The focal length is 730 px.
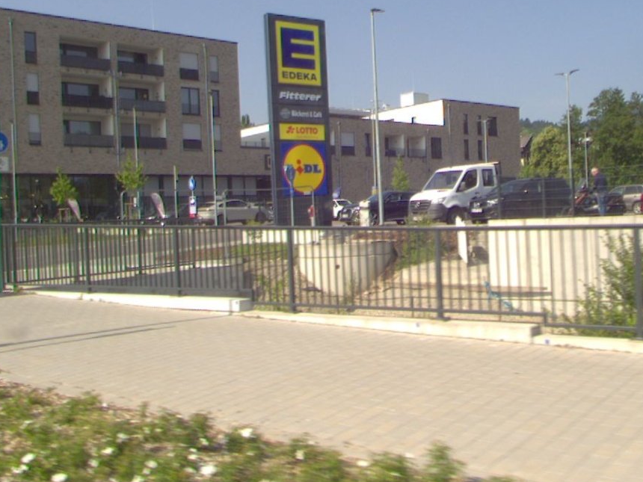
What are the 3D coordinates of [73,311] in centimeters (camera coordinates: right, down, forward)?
(-393, 108, 1217)

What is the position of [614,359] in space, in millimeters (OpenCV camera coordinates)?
(3008, 1173, 7309)

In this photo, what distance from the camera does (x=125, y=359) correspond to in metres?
8.42

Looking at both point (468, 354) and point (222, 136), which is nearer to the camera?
point (468, 354)

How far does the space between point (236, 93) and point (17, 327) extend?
202 ft

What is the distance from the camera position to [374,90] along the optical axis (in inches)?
1085

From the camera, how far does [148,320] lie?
10943mm

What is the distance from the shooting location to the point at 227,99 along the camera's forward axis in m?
69.9

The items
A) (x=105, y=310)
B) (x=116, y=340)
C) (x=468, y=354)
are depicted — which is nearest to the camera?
(x=468, y=354)

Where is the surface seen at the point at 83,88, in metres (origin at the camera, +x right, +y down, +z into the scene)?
(-21.50, -13.36, 68.75)

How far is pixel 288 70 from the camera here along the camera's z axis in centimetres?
2827

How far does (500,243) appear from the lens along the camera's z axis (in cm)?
1769

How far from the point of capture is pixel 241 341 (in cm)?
910

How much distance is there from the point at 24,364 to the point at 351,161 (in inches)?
2813

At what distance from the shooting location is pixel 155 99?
223 feet

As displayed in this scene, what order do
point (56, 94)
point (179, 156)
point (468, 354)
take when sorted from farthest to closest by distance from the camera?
1. point (179, 156)
2. point (56, 94)
3. point (468, 354)

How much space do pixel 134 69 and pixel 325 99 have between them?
39818 mm

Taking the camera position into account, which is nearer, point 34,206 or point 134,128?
point 34,206

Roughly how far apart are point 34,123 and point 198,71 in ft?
49.9

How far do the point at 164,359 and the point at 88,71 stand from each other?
58301 millimetres

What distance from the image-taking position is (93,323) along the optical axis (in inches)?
427

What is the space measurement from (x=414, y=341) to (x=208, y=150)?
6167cm

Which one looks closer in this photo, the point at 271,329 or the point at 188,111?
the point at 271,329
